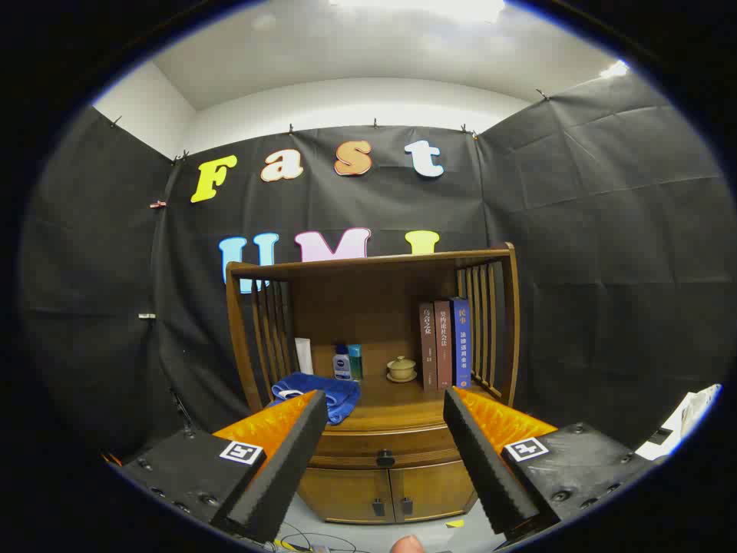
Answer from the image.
Estimate the camera's range to the spot at <591, 255>. (in mm) Format: JSON
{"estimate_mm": 640}

Estimate the distance that separates the shut drawer @ <385, 450> and the spot at <466, 243>. (in mm) Format: JSON
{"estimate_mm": 1090}

